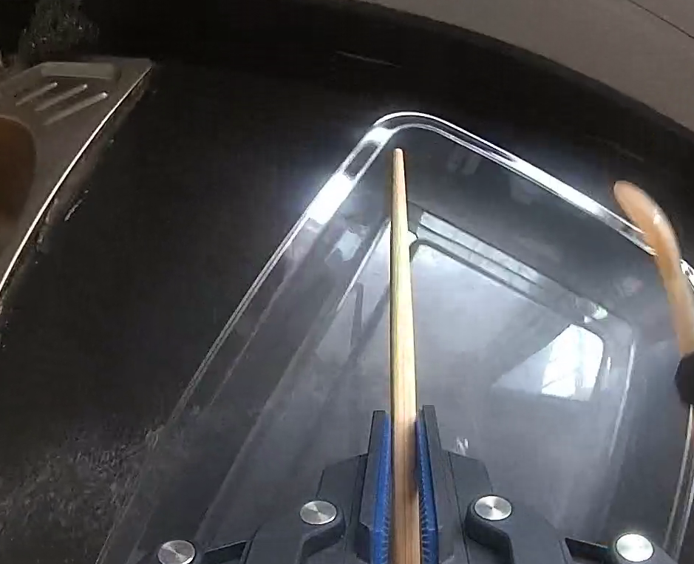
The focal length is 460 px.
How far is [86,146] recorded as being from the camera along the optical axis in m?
0.238

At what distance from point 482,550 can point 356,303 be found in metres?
0.154

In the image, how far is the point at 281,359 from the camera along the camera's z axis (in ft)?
0.644

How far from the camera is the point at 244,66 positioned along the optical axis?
0.295 meters

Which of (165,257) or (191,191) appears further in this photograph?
(191,191)

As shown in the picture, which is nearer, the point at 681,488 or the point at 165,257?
the point at 681,488

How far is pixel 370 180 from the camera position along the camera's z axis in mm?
212

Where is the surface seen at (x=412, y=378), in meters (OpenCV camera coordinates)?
(0.019, 0.029, 0.132)

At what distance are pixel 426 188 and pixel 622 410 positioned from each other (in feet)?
0.536

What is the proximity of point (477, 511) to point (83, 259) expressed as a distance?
224 millimetres

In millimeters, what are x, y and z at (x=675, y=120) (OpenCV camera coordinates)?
(261, -137, 280)

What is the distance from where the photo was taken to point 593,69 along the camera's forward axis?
27.4cm

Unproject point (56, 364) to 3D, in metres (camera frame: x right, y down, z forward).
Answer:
(-0.144, 0.037, 0.187)

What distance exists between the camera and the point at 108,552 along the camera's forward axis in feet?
0.385

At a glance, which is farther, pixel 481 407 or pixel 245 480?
pixel 481 407

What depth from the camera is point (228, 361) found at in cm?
15.3

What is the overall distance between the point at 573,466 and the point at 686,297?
112 mm

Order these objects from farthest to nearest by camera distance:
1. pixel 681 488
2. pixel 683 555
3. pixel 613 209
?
1. pixel 613 209
2. pixel 683 555
3. pixel 681 488

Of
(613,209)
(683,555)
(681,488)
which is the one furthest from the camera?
(613,209)

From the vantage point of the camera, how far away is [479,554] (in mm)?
66

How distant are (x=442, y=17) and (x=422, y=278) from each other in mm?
198

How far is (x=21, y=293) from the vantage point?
0.655ft

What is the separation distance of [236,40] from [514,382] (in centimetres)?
31.0
